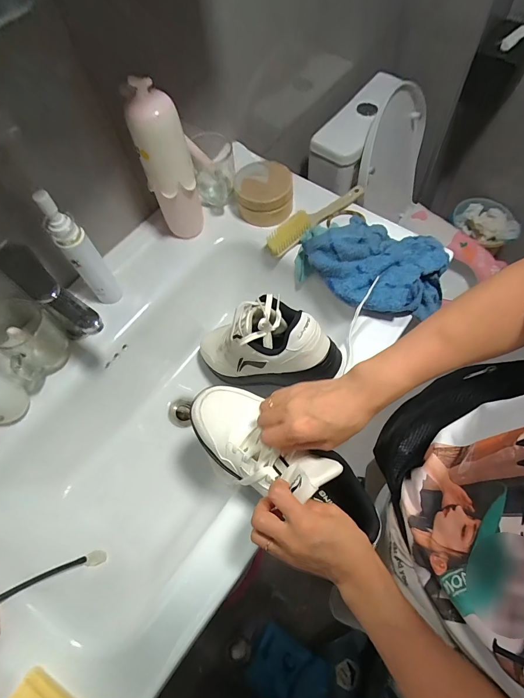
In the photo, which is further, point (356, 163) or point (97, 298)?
point (356, 163)

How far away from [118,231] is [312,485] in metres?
0.763

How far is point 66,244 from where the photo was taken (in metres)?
0.543

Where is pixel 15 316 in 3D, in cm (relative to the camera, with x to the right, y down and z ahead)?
(-34.1, -3.0, 54.9)

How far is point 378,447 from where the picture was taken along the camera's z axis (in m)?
0.409

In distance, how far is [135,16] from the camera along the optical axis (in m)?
0.737

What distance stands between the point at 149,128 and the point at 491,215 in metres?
1.421

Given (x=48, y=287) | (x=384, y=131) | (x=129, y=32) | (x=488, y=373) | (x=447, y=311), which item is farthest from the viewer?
(x=384, y=131)

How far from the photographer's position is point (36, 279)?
0.465 metres

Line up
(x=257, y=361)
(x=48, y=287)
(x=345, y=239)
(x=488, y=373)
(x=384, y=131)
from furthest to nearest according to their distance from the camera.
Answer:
(x=384, y=131), (x=345, y=239), (x=257, y=361), (x=48, y=287), (x=488, y=373)

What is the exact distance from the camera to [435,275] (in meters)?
0.569

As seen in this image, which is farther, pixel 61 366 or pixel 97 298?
pixel 97 298

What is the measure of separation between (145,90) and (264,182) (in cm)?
23.3

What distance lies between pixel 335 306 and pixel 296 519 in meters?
0.441

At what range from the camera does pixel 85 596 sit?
44.0 centimetres

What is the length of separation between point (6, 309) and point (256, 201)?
0.424m

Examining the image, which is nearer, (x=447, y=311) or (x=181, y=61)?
(x=447, y=311)

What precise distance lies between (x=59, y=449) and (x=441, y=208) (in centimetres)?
176.3

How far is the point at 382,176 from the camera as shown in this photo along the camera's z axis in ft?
4.394

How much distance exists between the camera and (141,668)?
35.4cm

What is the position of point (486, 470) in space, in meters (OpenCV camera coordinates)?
(0.184, 0.100, 0.245)

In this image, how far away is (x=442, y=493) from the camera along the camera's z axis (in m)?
0.291

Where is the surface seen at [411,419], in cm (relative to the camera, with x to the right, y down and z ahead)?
(18.2, 8.9, 38.3)
